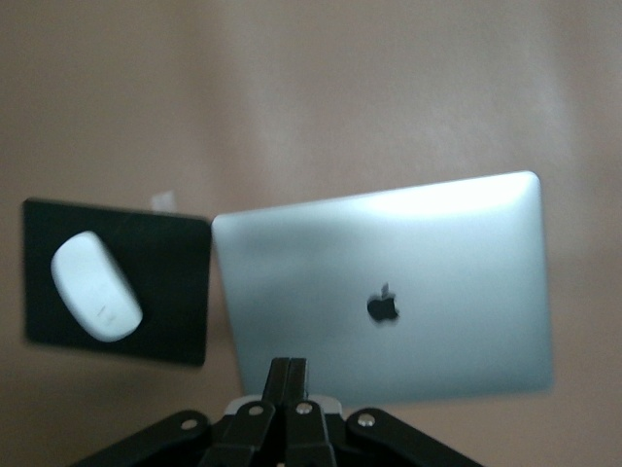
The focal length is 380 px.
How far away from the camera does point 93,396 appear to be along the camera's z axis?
0.42 metres

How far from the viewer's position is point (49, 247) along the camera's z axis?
39.4 centimetres

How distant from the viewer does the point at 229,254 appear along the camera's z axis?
372mm

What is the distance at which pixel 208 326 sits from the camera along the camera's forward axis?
1.280ft

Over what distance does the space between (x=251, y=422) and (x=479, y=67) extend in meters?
0.34

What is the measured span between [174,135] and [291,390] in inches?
12.09

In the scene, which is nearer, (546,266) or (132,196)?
(546,266)

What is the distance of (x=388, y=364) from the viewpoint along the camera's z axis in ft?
1.22

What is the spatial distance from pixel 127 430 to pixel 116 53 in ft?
1.31

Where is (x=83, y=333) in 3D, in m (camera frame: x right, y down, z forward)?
(-0.250, 0.103, 0.404)

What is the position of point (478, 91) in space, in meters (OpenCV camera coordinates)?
(0.146, -0.130, 0.333)

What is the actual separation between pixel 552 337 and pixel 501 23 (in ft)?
0.95

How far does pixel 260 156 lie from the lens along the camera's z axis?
1.181 ft

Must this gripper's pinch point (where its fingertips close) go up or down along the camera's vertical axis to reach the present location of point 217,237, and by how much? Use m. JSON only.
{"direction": "up", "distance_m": 0.062}

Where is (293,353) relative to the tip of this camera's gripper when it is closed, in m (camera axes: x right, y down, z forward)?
(-0.010, 0.055, 0.216)

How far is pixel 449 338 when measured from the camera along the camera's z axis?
36.2cm

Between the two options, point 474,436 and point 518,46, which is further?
point 474,436

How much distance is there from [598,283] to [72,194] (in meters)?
0.52

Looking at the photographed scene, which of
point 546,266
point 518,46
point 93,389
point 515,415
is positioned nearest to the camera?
point 518,46

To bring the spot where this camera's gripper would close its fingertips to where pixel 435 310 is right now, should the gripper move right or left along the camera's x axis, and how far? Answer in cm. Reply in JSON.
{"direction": "right", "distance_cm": 12.7}

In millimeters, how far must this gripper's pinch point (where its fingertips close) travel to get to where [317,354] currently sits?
221

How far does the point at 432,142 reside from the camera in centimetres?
34.3

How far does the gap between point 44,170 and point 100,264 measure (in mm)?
115

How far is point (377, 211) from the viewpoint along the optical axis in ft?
1.16

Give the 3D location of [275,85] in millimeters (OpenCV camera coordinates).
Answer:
(-36, -142, 349)

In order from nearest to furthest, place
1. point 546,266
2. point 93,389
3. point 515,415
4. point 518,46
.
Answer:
point 518,46
point 546,266
point 515,415
point 93,389
